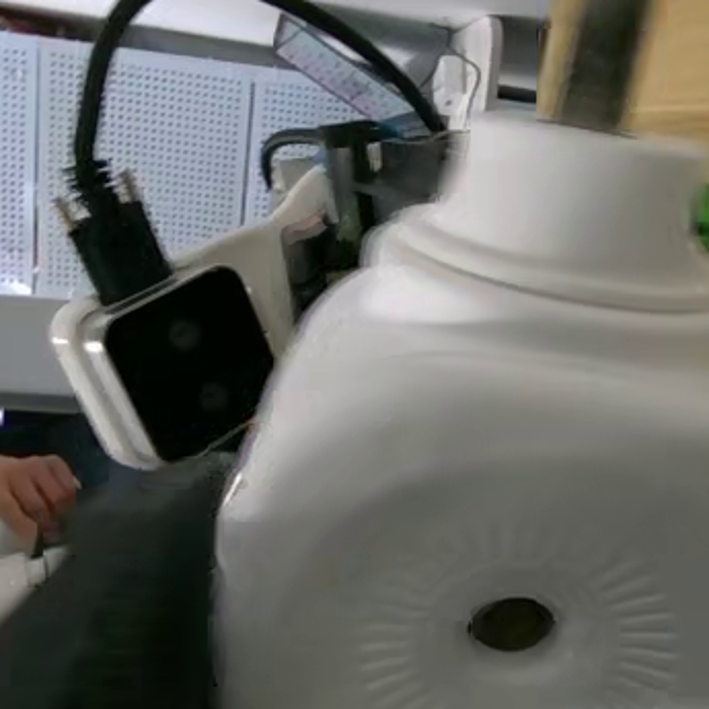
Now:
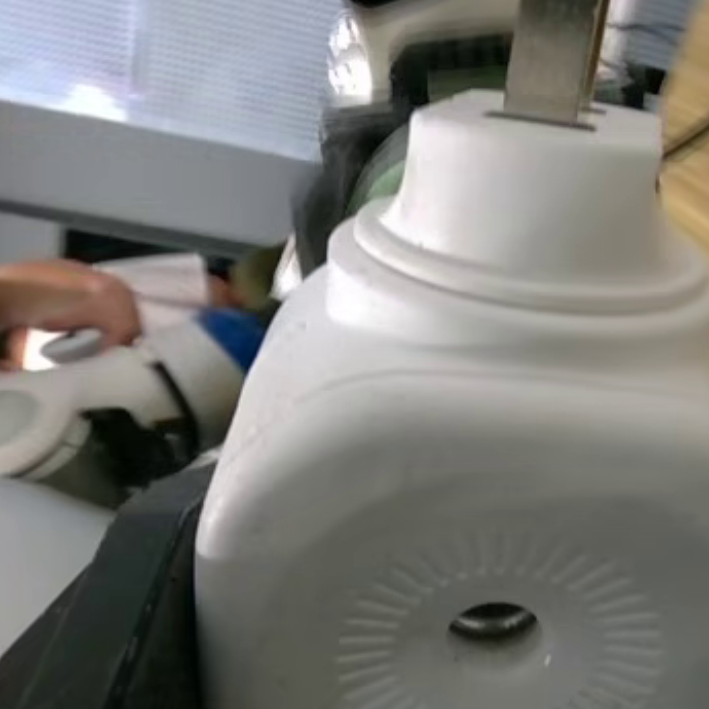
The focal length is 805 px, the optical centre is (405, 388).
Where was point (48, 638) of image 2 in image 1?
on the gripper
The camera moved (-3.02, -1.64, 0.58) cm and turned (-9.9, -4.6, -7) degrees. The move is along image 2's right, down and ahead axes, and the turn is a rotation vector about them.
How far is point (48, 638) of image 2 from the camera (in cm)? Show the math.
Match in image 1: it moves with the camera, so can't triangulate
Depth ≈ 6.4 cm
